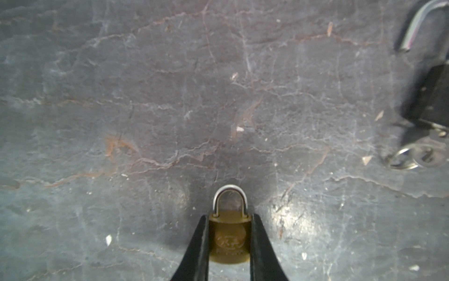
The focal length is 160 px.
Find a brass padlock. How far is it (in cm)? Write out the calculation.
Pixel: (229, 223)
Edge pixels: (209, 224), (250, 224)
Size in pixels = 250 - 209 = 41 px
Actual size ≈ 2.3 cm
Distance = focal length · actual size / size in pixels = 160 · 2.3 / 41 = 9.0 cm
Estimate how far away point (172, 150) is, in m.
0.09
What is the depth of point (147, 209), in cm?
9.8
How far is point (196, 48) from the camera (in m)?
0.09
